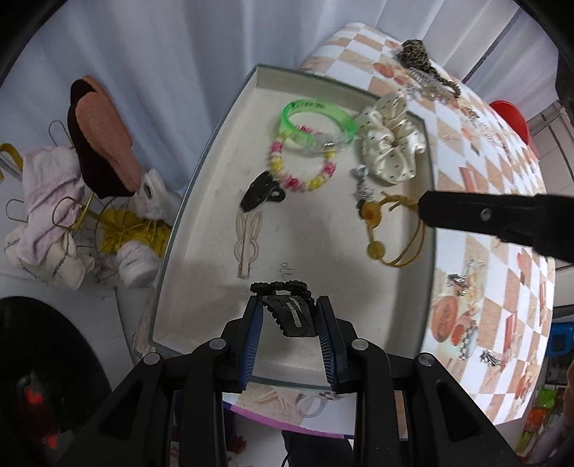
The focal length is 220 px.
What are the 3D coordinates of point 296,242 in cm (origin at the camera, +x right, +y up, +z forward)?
(0.6, 0.2, 18.2)

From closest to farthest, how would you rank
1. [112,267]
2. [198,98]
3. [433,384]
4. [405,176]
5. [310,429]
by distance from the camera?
[433,384] → [310,429] → [405,176] → [198,98] → [112,267]

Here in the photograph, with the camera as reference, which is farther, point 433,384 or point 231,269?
point 231,269

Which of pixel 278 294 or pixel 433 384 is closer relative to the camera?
pixel 433 384

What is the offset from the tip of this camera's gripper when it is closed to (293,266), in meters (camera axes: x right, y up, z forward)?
(0.003, 0.018, 0.047)

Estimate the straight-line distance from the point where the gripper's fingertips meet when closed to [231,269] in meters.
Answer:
0.064

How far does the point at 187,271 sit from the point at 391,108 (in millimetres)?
257

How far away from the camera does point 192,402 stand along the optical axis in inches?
1.89

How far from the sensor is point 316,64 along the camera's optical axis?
0.249 metres

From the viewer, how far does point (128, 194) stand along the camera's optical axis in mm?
348

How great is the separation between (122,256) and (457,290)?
689 mm

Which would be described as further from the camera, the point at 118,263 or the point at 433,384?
the point at 118,263

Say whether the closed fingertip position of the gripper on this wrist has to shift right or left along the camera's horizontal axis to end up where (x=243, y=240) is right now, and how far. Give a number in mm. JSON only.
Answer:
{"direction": "left", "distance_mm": 38}

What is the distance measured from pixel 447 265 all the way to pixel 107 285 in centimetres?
94.1

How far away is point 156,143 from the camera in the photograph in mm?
459

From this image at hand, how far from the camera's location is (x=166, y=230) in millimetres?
635

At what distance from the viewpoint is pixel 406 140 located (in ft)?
0.597

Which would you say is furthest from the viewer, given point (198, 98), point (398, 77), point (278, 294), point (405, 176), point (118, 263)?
point (118, 263)

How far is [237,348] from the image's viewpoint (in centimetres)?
7.7

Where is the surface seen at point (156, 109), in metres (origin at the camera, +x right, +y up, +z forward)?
(-0.285, 0.291, 0.347)

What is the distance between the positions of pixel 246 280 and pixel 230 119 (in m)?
0.149

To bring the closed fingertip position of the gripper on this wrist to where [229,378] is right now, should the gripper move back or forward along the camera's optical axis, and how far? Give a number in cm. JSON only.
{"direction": "back", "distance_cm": 6.5}

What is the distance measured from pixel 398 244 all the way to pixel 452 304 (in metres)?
0.106

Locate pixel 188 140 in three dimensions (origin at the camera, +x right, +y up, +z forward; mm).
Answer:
(-271, 282, 505)

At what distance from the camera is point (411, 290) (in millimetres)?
181

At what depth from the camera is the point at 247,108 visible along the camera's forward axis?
0.209 meters

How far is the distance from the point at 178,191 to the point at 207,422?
79.3cm
